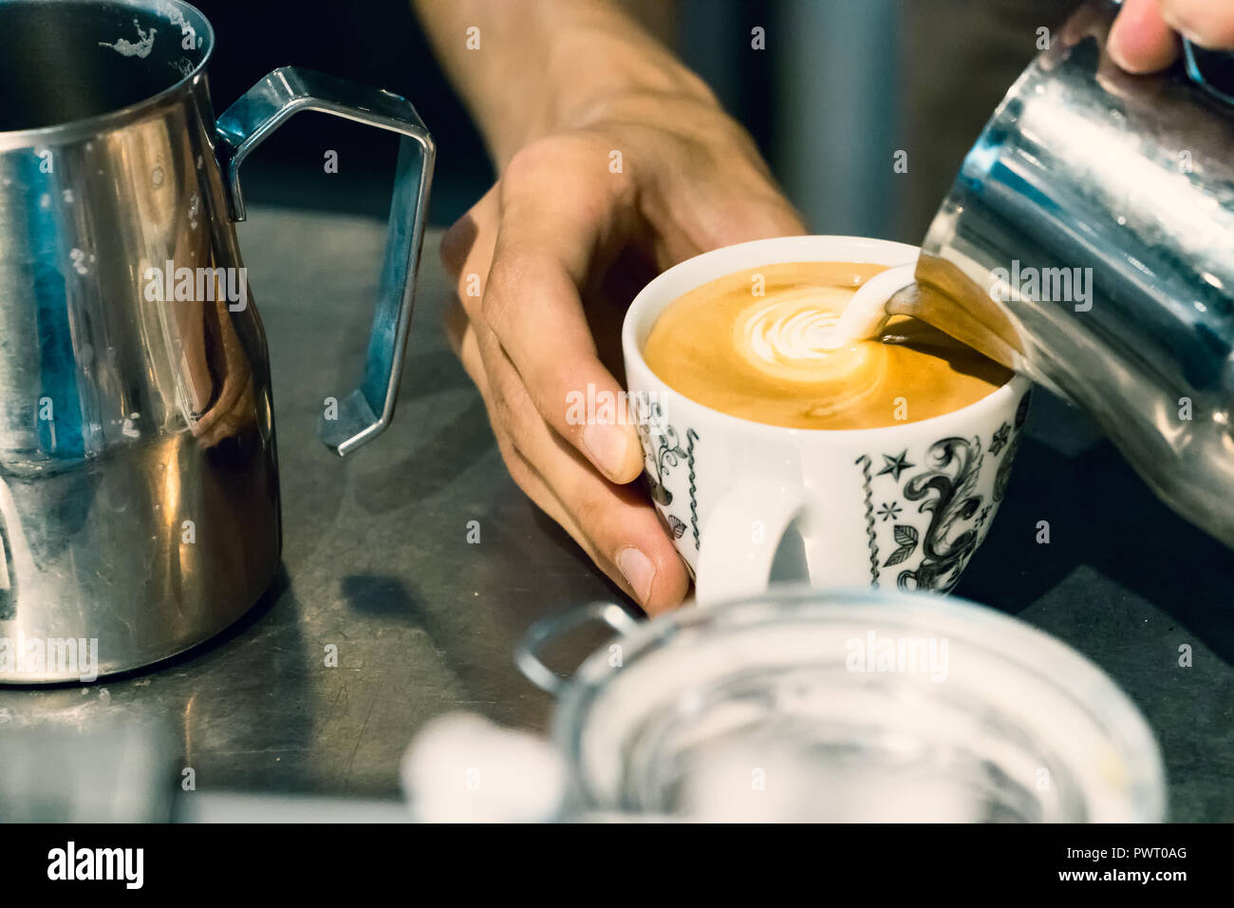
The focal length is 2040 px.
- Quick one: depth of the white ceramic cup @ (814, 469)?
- 46.0 centimeters
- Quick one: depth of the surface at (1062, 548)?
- 55.5 centimeters
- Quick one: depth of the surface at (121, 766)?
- 49.0 centimeters
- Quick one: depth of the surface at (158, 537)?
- 48.9 centimeters
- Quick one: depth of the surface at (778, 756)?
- 37.8 centimeters
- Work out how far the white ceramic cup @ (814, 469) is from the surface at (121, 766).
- 18.1 centimeters
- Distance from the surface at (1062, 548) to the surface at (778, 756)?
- 20.2 centimeters
